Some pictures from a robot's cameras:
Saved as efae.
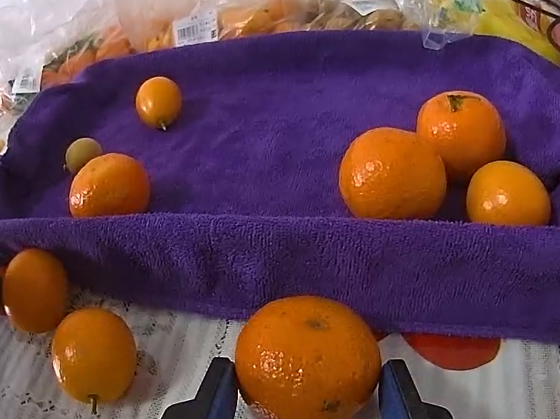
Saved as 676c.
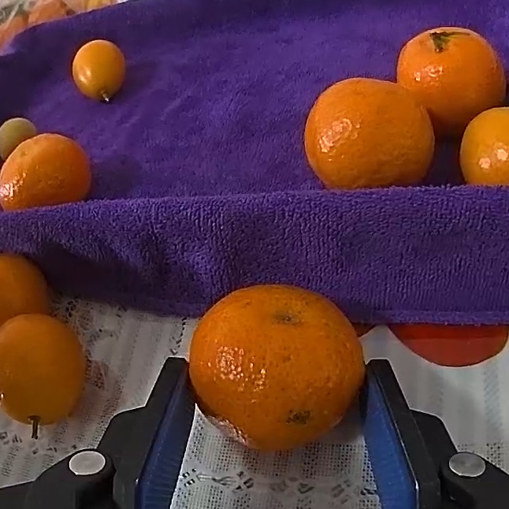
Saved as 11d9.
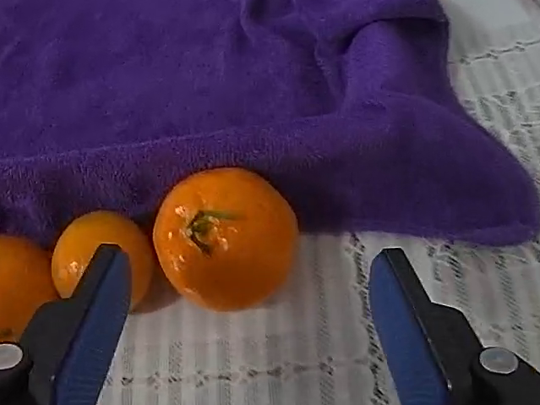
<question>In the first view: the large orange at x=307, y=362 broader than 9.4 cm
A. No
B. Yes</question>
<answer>A.</answer>
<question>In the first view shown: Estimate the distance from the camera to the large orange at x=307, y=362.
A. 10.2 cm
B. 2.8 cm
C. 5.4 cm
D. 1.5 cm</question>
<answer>A.</answer>
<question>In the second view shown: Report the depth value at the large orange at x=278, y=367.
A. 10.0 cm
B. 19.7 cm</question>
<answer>A.</answer>
